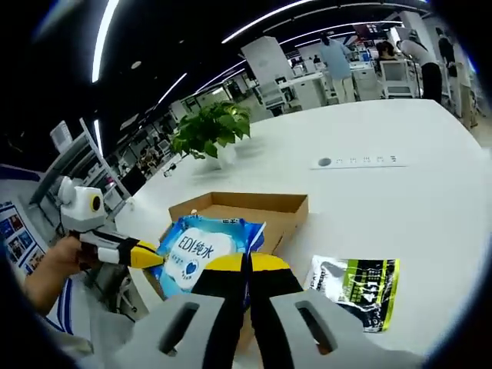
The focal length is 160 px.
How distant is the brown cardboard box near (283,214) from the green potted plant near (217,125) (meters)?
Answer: 0.449 metres.
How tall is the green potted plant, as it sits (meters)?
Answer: 0.256 metres.
